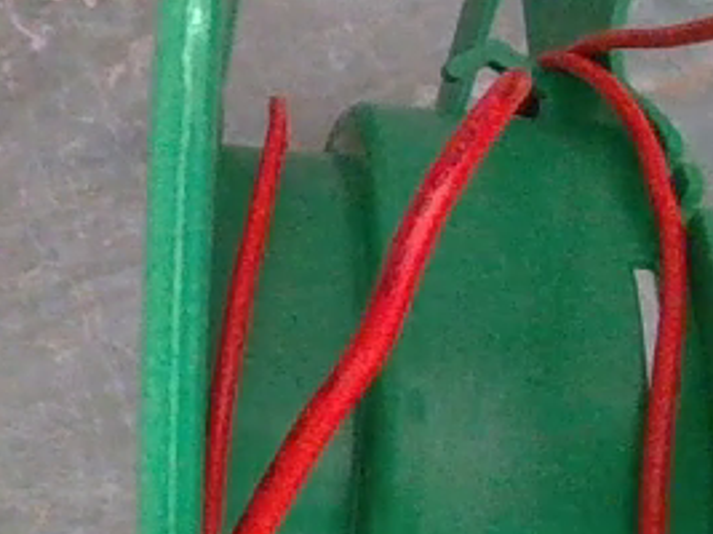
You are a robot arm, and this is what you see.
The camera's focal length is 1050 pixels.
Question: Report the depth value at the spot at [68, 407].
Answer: 36.2cm

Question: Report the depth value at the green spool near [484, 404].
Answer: 11.8cm

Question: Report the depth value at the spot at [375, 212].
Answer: 12.2cm

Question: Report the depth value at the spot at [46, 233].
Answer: 36.9cm

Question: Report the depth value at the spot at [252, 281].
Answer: 11.8cm

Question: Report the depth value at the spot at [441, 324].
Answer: 12.0cm

